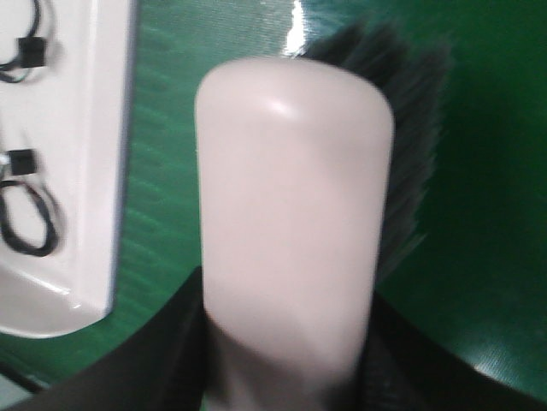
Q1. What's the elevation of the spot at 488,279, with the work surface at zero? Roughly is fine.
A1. 0cm.

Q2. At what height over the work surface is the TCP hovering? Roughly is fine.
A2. 8cm.

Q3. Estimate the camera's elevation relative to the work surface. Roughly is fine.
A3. 19cm.

